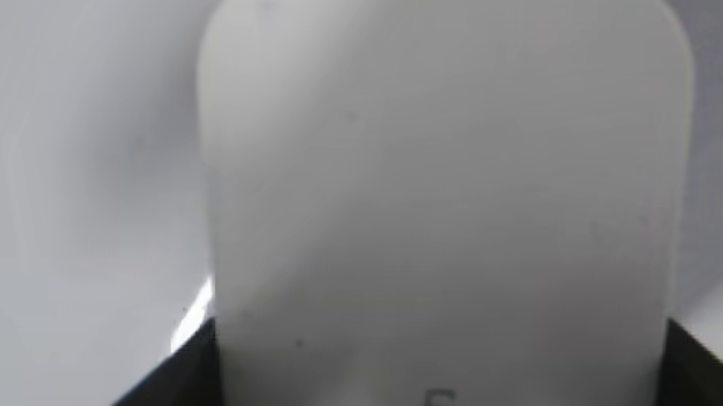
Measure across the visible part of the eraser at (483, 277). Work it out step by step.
Real size ~ 6.2 cm
Endpoints: (214, 277), (671, 277)
Size in pixels = 671 - 214 = 457 px
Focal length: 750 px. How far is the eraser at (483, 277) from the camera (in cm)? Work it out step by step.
Depth = focal length * real size / size in pixels = 750 * 6.2 / 457 = 10.2 cm
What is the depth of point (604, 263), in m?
0.102
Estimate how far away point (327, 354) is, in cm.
10.4
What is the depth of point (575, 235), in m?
0.101
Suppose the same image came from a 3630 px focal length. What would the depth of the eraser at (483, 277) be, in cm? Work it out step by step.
Depth = focal length * real size / size in pixels = 3630 * 6.2 / 457 = 49.2 cm
